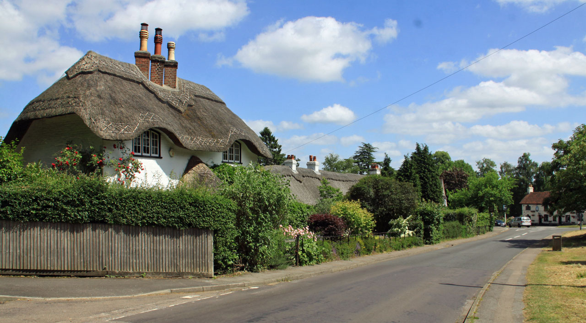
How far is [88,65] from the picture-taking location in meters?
17.4

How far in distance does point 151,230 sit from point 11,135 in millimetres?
10377

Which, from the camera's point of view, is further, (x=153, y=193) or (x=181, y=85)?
(x=181, y=85)

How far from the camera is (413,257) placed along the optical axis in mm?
20281

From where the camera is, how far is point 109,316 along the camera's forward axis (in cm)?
759

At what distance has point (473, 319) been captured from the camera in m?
8.21

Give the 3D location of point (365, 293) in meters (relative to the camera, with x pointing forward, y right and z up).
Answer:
(10.51, 1.86, -3.42)

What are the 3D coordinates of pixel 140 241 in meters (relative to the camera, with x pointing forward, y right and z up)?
(11.70, -4.37, -2.31)

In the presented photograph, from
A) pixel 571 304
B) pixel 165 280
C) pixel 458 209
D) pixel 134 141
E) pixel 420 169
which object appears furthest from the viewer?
pixel 420 169

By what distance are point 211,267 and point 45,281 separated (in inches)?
168

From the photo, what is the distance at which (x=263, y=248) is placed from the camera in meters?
13.5

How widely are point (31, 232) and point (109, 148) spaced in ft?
17.2

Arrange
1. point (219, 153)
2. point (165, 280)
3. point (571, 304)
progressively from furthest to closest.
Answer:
point (219, 153), point (165, 280), point (571, 304)

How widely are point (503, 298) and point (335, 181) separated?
84.9 ft

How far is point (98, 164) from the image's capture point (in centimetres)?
1545

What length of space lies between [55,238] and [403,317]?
9335 millimetres

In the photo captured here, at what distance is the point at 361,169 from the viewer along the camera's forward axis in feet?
261

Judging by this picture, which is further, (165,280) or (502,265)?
(502,265)

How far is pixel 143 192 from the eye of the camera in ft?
38.1

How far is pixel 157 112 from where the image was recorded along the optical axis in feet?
57.2

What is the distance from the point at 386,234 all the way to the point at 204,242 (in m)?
14.2

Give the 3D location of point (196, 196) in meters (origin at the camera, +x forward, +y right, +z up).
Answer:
(12.02, -2.85, -1.03)

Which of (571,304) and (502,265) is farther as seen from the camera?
(502,265)
